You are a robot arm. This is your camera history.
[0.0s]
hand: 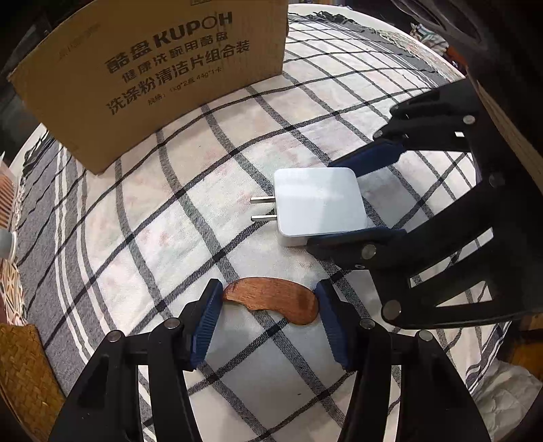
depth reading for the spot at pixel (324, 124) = 16.7 centimetres.
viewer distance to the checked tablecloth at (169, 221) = 13.8 centimetres.
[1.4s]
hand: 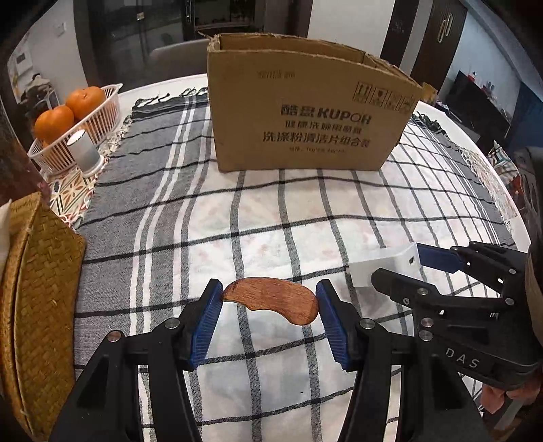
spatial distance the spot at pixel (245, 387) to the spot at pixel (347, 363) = 11.9 centimetres.
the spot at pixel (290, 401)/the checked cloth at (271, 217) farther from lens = The checked cloth at (271, 217).
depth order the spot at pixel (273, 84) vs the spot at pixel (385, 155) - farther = The spot at pixel (385, 155).
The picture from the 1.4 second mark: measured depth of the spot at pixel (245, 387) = 13.6 centimetres.
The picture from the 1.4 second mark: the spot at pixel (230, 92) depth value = 15.6 centimetres.
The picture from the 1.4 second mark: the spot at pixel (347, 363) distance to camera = 6.2 centimetres.
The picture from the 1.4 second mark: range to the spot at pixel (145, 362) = 6.1 centimetres.
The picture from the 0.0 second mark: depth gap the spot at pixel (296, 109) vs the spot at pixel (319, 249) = 5.9 centimetres.
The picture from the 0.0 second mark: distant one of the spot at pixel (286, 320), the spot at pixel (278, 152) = The spot at pixel (278, 152).
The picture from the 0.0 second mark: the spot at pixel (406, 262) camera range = 6.5 centimetres.
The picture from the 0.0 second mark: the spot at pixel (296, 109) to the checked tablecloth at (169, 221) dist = 14.9 centimetres.
